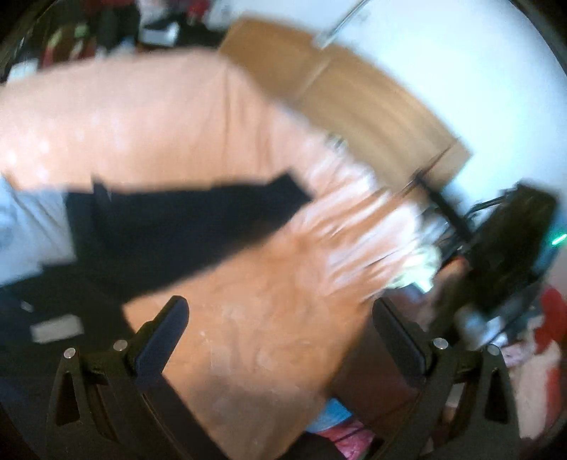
Query: Let me know the depth of pixel x=229, y=270.
A: 38.0 cm
B: 22.6 cm
Result: A
Query: Let me know the depth of pixel x=269, y=266.
A: 74.1 cm
B: 43.4 cm
Result: B
Query: Let me know the depth of pixel x=116, y=276.
A: 37.1 cm
B: 57.4 cm
C: 15.5 cm
D: 23.9 cm
Result: D
Query: Let me know the depth of pixel x=317, y=370.
A: 8.7 cm
B: 34.7 cm
C: 69.4 cm
D: 17.3 cm
Result: B
Query: Let me know the depth of pixel x=155, y=93.
A: 28.5 cm
B: 55.6 cm
Result: B
Query: Let me know the depth of pixel x=185, y=131.
A: 28.5 cm
B: 52.9 cm
Result: B
Query: Pixel x=199, y=333 is how far from the camera?
A: 28.4 cm
B: 8.3 cm
C: 15.3 cm
Result: A
Query: how far is pixel x=185, y=131 from pixel x=317, y=370 in real life
A: 66.7 cm
B: 32.8 cm
C: 16.1 cm
Result: A
